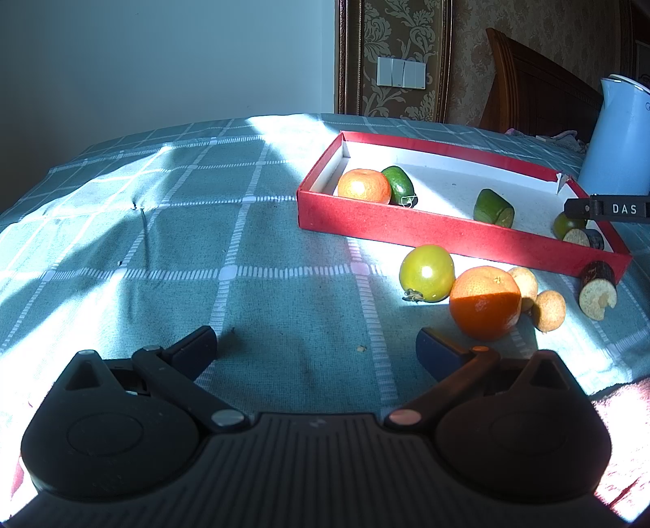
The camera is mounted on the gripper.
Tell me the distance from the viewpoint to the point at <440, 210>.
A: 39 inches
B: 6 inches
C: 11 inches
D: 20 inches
C: 11 inches
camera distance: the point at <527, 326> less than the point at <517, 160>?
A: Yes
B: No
A: Yes
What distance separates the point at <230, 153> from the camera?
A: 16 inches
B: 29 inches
A: 16 inches
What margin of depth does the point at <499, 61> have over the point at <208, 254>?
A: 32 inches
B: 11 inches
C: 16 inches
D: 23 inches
D: 23 inches
